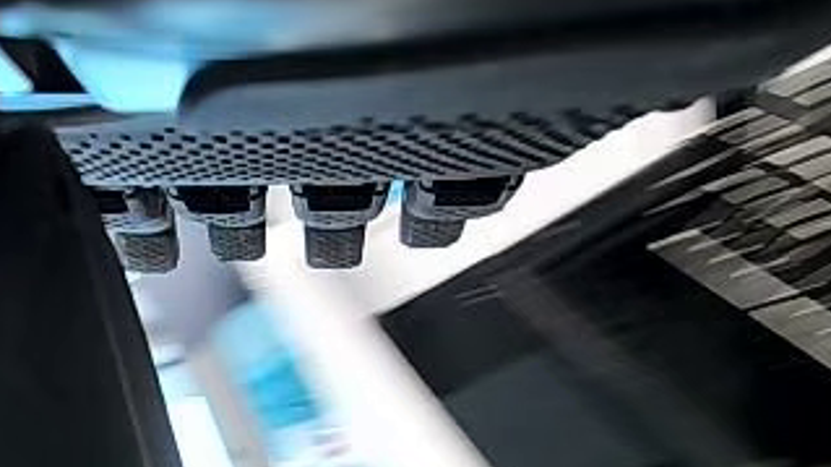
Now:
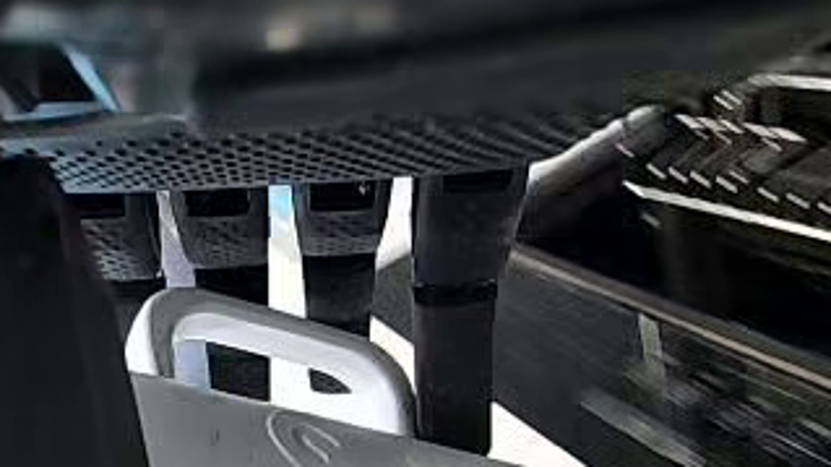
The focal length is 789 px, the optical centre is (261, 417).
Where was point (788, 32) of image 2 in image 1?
on the gripper
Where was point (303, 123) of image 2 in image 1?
on the gripper
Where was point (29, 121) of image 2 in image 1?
on the gripper
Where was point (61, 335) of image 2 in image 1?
on the gripper
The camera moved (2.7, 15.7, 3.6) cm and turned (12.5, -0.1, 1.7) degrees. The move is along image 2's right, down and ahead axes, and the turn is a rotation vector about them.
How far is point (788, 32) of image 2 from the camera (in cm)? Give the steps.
In image 1: it moves with the camera, so can't triangulate
Estimated depth ≈ 5.2 cm
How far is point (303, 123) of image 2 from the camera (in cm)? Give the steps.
In image 1: it moves with the camera, so can't triangulate
Estimated depth ≈ 6.2 cm
